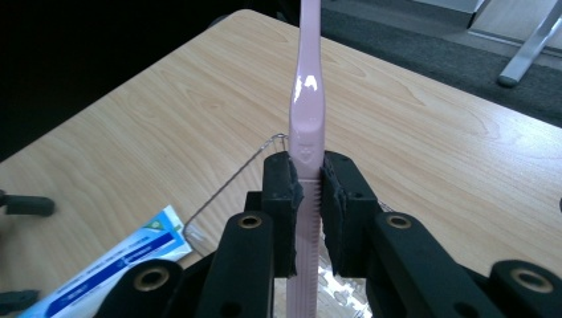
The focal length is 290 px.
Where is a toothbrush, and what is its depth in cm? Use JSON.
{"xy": [298, 119], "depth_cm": 9.3}
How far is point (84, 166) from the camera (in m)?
0.360
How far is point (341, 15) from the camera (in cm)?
153.3
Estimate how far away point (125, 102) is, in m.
0.419
